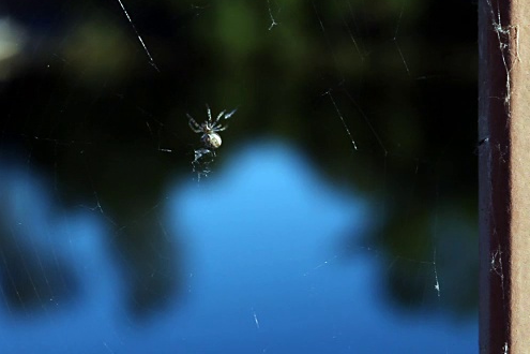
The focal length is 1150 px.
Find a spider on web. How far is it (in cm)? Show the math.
Position in the image: (209, 132)
Opposite edges: (193, 163), (223, 111)
Size in the image = sqrt((223 - 193)**2 + (163 - 111)**2) = 60 px
Actual size ~ 1.4 cm
Depth = focal length * actual size / size in the image = 1150 * 1.4 / 60 = 26.8 cm
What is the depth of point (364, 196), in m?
0.263
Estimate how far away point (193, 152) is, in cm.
26.8
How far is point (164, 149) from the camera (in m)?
0.269
